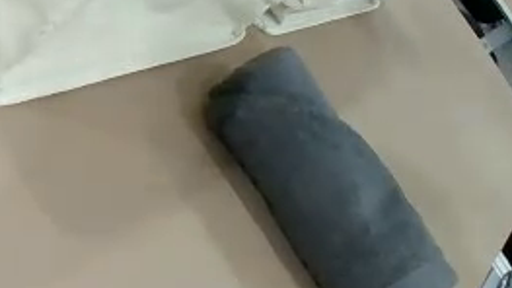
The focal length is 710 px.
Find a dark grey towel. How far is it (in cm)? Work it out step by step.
Location: (363, 242)
Opposite edges: (278, 224), (377, 157)
Apparent span = √((377 - 278)² + (224 - 157)²) = 120 px
Actual span ≈ 8.3 cm
Depth = focal length · actual span / apparent span = 710 · 8.3 / 120 = 49.1 cm
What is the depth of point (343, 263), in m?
0.47
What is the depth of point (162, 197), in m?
0.44
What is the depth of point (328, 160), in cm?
47.0
